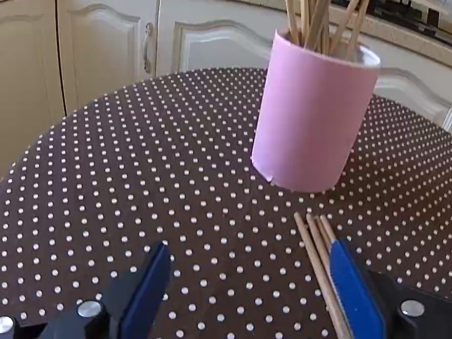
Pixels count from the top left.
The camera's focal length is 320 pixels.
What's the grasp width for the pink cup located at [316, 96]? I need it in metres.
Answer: Approx. 0.076 metres
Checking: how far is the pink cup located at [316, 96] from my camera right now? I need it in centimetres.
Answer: Approx. 20.1 centimetres
